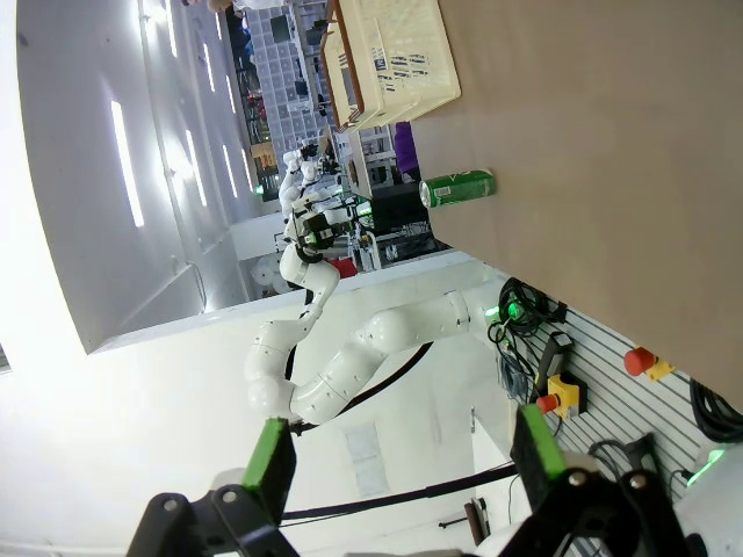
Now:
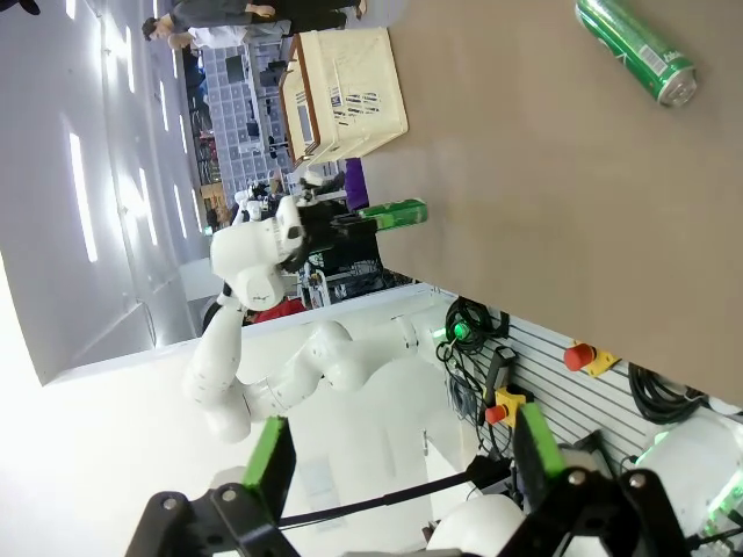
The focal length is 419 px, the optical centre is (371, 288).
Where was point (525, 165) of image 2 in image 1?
[593, 144]
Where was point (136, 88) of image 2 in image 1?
[178, 52]
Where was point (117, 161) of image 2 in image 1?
[162, 125]
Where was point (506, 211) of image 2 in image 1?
[570, 194]
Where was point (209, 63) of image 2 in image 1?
[254, 23]
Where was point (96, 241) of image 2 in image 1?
[143, 206]
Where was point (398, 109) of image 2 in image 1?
[449, 72]
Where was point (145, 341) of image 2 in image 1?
[195, 303]
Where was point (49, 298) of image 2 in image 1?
[94, 266]
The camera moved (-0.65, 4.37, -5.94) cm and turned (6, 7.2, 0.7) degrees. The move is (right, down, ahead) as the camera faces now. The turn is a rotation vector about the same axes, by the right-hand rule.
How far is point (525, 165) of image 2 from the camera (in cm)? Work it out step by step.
In image 1: (593, 144)
Lens distortion: too large to triangulate
Depth by eye ~ 53.9 cm
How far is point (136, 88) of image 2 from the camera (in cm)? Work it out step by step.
In image 1: (178, 52)
Lens distortion: too large to triangulate
Depth by eye ~ 443.8 cm
